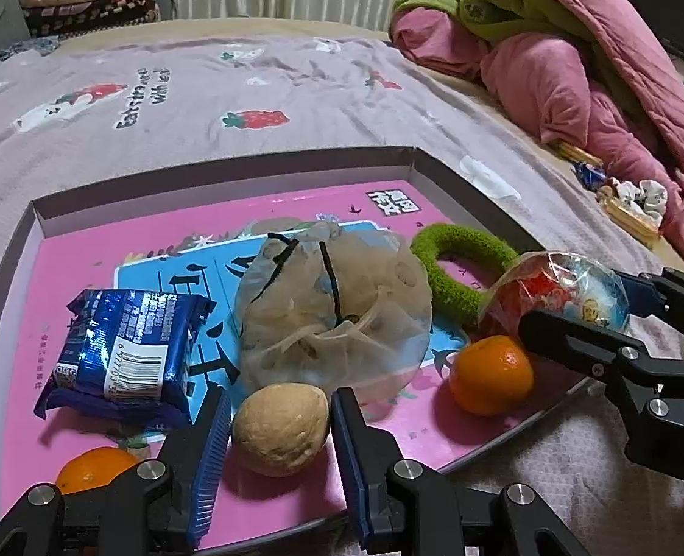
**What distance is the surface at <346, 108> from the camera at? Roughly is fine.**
Somewhere near 0.44 m.

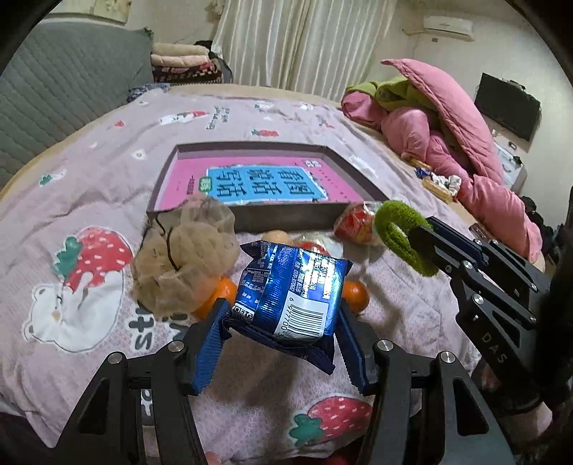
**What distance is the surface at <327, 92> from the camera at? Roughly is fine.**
Somewhere near 2.38 m.

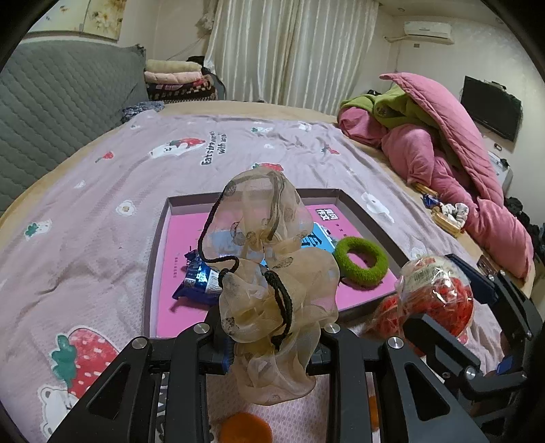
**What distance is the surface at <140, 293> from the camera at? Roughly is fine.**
Somewhere near 0.19 m.

